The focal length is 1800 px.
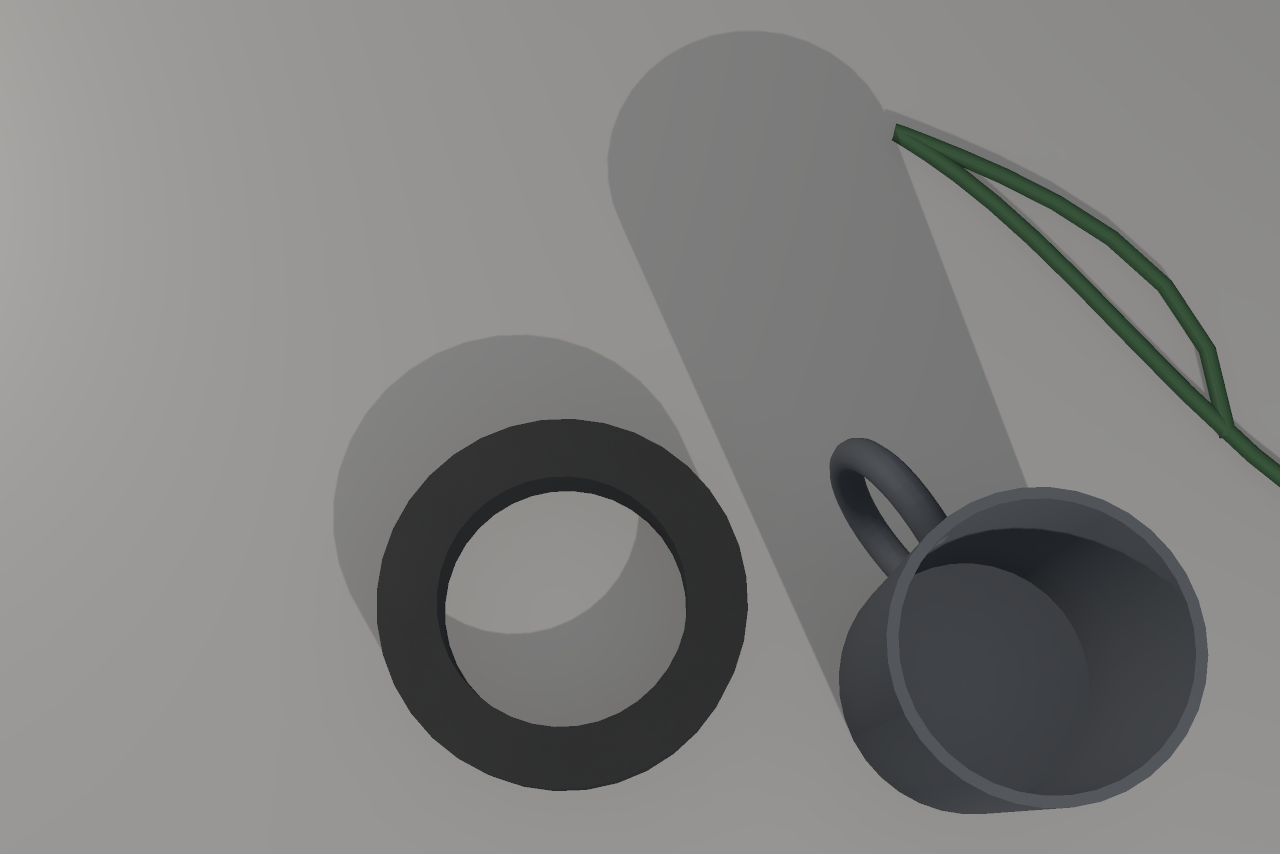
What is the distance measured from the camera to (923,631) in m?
0.560

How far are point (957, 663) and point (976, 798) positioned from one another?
97 millimetres

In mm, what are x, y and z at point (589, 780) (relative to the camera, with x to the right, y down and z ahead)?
(-15, 104, 531)

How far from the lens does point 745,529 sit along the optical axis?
0.572 metres

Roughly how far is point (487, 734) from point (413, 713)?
0.076ft

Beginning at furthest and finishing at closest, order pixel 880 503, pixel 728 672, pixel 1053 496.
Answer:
pixel 880 503 → pixel 728 672 → pixel 1053 496

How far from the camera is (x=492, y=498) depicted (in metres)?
0.550

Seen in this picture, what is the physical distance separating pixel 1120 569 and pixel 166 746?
0.959ft

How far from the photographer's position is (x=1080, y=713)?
21.83 inches

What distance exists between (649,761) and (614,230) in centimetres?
17.6

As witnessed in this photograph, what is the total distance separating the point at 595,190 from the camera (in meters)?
0.598

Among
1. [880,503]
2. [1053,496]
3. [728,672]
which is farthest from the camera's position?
[880,503]

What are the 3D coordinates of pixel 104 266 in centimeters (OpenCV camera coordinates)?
(-17.7, -5.3, 59.2)

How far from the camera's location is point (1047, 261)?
0.588 meters

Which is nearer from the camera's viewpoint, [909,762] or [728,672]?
[909,762]

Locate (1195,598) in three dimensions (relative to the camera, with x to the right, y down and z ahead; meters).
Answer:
(0.140, 0.043, 0.451)

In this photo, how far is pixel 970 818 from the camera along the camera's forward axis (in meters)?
0.552

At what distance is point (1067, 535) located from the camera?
493 millimetres

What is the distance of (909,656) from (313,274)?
22.9 centimetres

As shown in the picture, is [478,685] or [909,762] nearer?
[909,762]

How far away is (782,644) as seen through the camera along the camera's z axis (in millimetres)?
564

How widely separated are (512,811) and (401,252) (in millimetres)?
185

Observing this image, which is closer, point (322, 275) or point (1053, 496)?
point (1053, 496)
